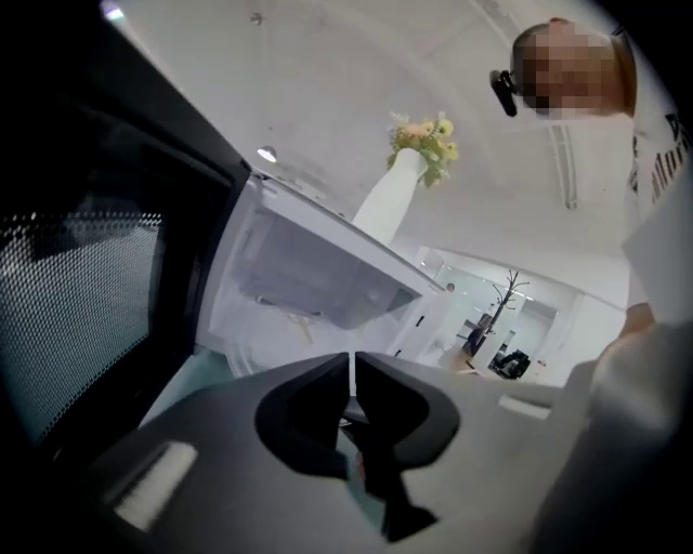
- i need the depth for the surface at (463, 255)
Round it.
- approximately 283 cm
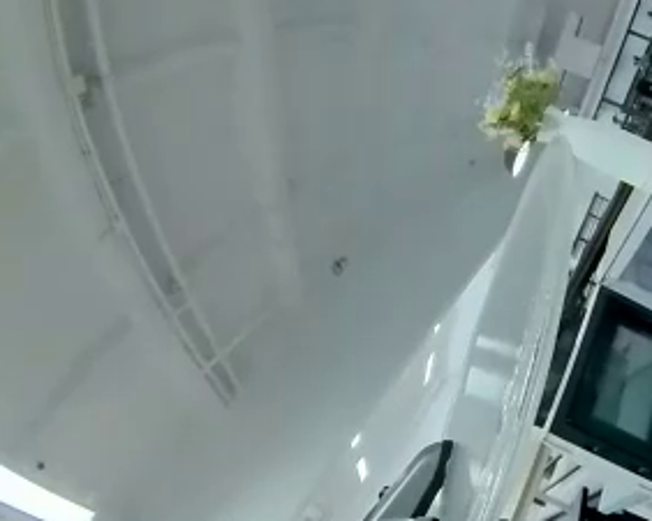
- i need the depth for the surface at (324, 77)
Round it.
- approximately 323 cm
